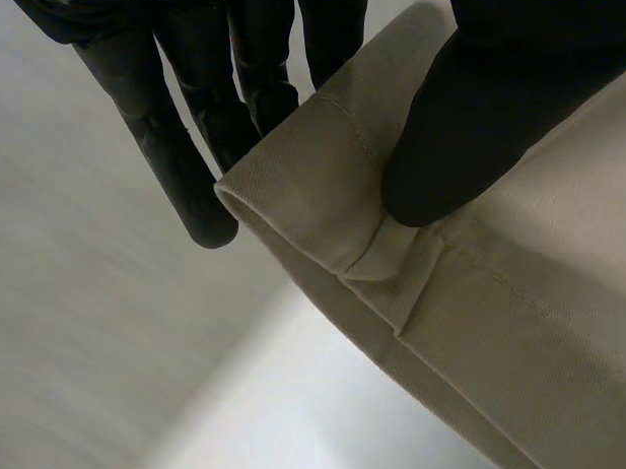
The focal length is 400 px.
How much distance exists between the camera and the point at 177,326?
584mm

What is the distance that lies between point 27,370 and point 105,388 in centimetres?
9.6

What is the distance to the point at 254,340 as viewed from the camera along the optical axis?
24.78 inches

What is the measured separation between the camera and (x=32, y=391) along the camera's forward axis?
1.690 ft

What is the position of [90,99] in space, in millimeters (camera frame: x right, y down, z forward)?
(-298, -181, 535)

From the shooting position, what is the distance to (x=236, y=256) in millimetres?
617

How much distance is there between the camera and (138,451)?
56.6 centimetres

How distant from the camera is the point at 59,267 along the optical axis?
0.52 m

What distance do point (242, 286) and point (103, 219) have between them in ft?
0.72

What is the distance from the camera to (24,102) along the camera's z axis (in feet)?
1.66

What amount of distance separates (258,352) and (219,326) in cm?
7.3

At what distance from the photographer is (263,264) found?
63.4 centimetres

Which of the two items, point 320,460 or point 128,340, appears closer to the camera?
point 320,460

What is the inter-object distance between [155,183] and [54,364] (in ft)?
0.91

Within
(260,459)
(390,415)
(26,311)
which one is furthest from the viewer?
(26,311)

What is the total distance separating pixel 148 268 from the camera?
1.861 ft

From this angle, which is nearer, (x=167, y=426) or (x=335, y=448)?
(x=335, y=448)

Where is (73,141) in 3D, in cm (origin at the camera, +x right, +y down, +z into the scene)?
(-31.7, -12.3, 52.7)

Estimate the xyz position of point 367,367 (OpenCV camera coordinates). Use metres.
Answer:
(0.053, 0.129, 0.382)

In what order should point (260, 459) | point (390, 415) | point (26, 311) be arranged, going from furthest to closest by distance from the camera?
point (26, 311)
point (260, 459)
point (390, 415)

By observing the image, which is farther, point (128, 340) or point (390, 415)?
point (128, 340)

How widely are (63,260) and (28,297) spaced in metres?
0.06

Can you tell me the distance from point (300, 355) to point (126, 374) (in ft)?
0.86
